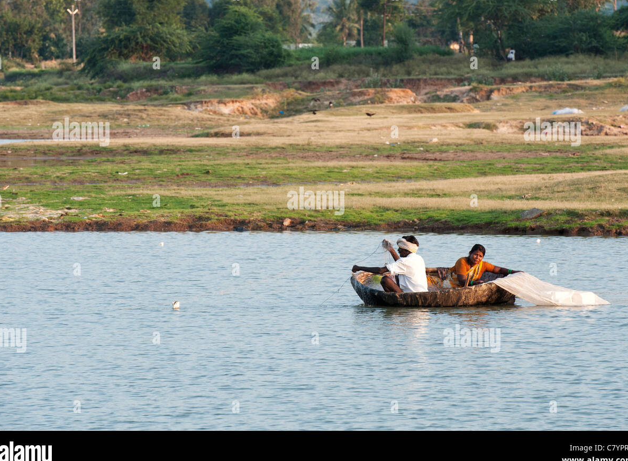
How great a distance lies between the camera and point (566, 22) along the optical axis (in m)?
78.1

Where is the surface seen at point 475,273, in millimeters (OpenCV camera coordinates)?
(2865, 765, 16483)

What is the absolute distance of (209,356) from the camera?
1335cm

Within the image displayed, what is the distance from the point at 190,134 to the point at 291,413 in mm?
43756

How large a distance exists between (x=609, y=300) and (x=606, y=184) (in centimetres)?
1163

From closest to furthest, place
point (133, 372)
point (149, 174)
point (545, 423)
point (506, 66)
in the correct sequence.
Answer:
point (545, 423) → point (133, 372) → point (149, 174) → point (506, 66)

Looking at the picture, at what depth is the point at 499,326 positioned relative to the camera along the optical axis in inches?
593

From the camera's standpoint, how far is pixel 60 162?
40289mm

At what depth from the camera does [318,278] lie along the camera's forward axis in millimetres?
19036

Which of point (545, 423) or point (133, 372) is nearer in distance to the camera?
point (545, 423)

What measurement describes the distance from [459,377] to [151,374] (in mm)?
4088

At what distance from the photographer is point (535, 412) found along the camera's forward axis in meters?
10.8

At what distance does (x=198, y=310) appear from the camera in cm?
1642

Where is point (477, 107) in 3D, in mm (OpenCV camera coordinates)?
(10811, -8169, 61346)

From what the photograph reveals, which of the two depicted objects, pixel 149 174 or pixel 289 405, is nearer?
pixel 289 405

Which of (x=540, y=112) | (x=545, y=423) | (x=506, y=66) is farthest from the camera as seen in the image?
(x=506, y=66)

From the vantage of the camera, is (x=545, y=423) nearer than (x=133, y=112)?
Yes

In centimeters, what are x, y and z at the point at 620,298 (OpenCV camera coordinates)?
(555, 124, 1679)

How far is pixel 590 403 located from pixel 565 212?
1462 centimetres

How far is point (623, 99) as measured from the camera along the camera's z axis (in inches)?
2284

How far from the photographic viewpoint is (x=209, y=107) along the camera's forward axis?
65161 millimetres

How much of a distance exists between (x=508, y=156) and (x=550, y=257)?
1933 cm

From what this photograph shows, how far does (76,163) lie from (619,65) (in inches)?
1834
